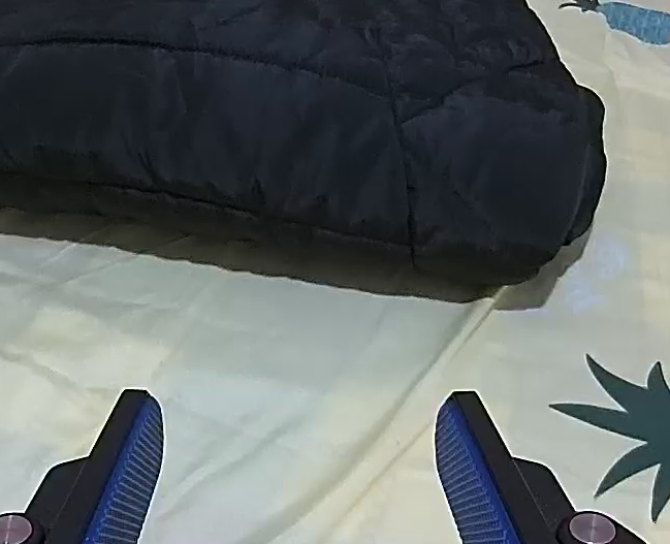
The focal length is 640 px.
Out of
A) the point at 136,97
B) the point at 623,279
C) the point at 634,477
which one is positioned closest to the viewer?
the point at 634,477

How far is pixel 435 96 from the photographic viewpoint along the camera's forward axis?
0.313 m

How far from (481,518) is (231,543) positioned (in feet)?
0.525

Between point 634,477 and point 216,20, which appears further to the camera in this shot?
point 216,20

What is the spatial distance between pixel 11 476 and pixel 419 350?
19.4cm

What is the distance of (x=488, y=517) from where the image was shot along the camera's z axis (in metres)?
0.087

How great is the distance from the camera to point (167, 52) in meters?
0.300

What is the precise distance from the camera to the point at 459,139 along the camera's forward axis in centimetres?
29.8

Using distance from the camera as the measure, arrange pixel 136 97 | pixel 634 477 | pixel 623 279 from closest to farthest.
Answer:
1. pixel 634 477
2. pixel 136 97
3. pixel 623 279

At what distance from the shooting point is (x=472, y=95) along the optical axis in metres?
0.315

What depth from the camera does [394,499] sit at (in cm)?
24.1

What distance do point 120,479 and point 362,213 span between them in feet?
0.711

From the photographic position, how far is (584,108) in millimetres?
334

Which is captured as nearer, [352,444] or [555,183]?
[352,444]

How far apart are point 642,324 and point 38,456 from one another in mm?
309

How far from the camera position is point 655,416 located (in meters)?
0.274

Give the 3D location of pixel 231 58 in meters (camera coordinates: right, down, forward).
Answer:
(-0.050, -0.105, 0.299)

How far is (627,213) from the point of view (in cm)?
39.4

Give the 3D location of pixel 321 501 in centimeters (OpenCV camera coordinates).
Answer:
(-0.4, 9.0, 23.8)

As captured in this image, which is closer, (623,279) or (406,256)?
(406,256)

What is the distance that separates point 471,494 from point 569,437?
0.633 feet

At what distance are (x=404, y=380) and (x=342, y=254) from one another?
0.226 feet

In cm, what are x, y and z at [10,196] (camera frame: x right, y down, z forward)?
(-18.3, -4.2, 32.4)
